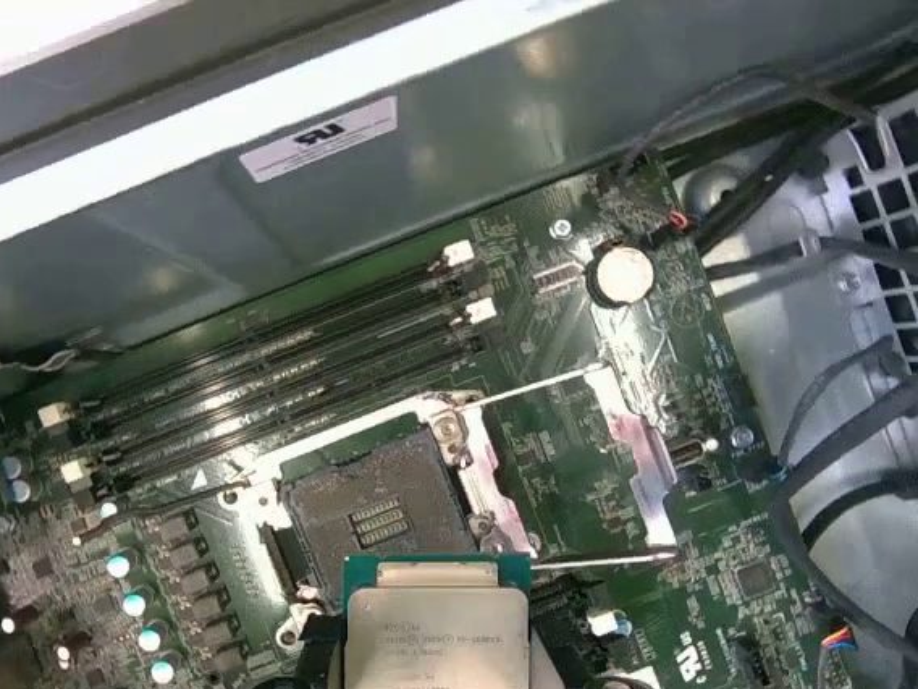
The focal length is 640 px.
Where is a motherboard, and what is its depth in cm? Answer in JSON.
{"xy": [514, 380], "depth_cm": 23.4}
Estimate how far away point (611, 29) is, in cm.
12.0
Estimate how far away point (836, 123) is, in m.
0.23
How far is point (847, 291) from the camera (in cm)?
24.6
